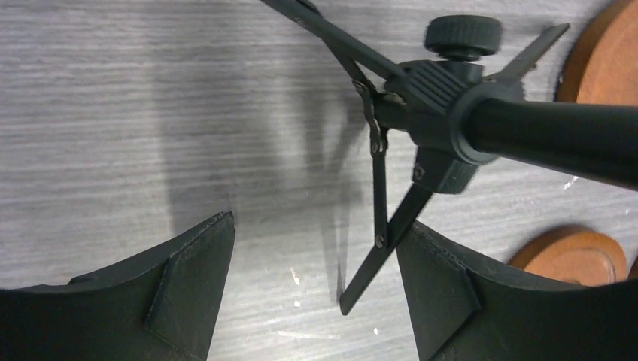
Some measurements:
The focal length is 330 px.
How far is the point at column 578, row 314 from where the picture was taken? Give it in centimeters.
4.6
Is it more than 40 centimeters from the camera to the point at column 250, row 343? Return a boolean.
false
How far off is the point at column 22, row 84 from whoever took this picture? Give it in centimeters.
11.8
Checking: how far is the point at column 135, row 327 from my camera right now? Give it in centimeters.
7.1
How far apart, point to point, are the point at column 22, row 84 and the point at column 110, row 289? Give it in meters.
0.104
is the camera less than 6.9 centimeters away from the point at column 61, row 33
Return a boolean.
false
